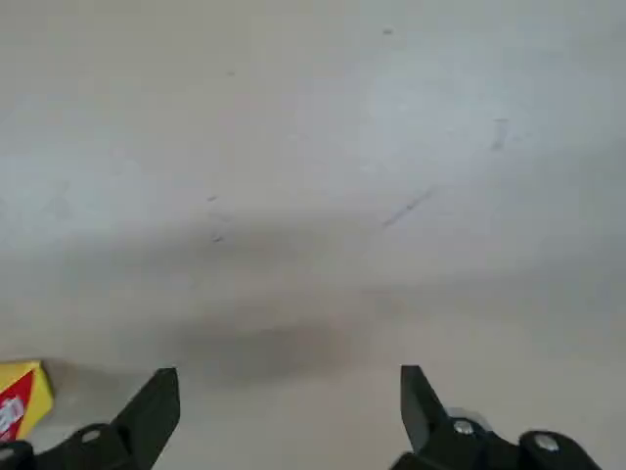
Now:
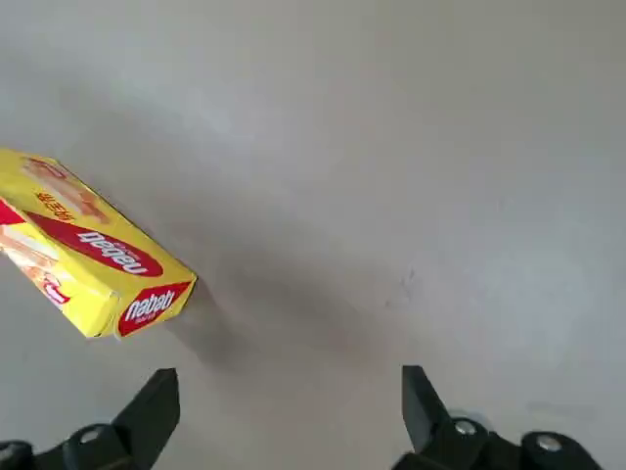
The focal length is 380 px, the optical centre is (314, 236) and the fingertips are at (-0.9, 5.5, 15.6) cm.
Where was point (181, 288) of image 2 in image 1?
[25, 385]
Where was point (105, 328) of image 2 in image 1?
out of view
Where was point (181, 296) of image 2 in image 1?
[34, 391]
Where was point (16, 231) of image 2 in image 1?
out of view
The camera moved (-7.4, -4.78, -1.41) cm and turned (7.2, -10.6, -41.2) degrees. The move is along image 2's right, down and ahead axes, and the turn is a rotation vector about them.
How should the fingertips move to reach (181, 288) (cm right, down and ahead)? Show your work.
Match in image 1: (25, 385)
Lens distortion: small
Corrected for the turn = (25, 385) rotated by (-7.2, 10.6, 41.2) degrees = (77, 230)
Disparity in x = 77 − 181 = -104 px
Pixels from centre = 77 − 314 = -237 px
Depth = (focal length × move right − pixels from centre × move ahead) ÷ disparity = (380 × (-7.4) − (-237) × (-1.41)) ÷ (-104) = (-2812 − 334.17) ÷ (-104) = -3146.17 ÷ (-104) = 30.3 cm
Right of the camera = (x − centre x) × depth ÷ focal length = (181 − 314) × 30.3 ÷ 380 = -10.6 cm
Down from the camera = (y − centre y) × depth ÷ focal length = (288 − 236) × 30.3 ÷ 380 = 4.1 cm
From the fingertips = (right, down, depth) − fingertips = (-10.6, 4.1, 30.3) − (-0.9, 5.5, 15.6) = (-9.7, -1.4, 14.7) cm
Between the fingers? no
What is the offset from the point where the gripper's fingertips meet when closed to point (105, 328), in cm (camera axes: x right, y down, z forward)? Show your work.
Match in image 1: out of view, so can't triangulate
Depth ≈ 24.3 cm
Right of the camera = (x − centre x) × depth ÷ focal length = (105 − 314) × 24.3 ÷ 380 = -13.4 cm
Down from the camera = (y − centre y) × depth ÷ focal length = (328 − 236) × 24.3 ÷ 380 = 5.9 cm
From the fingertips = (right, down, depth) − fingertips = (-13.4, 5.9, 24.3) − (-0.9, 5.5, 15.6) = (-12.5, 0.4, 8.7) cm
Between the fingers? no
